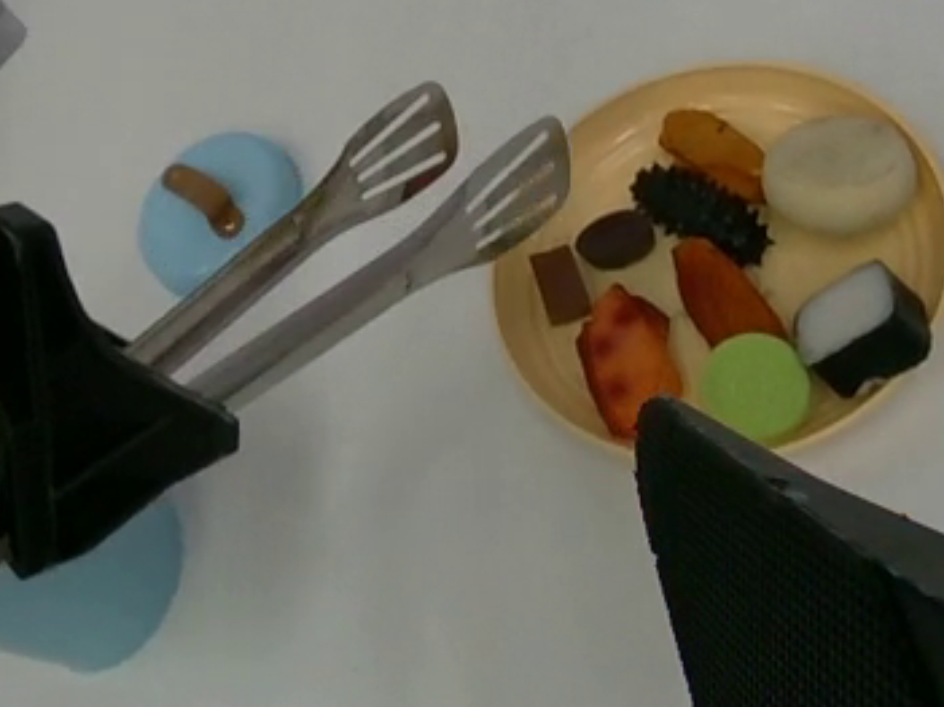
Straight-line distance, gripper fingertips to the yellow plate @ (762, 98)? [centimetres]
41.9 centimetres
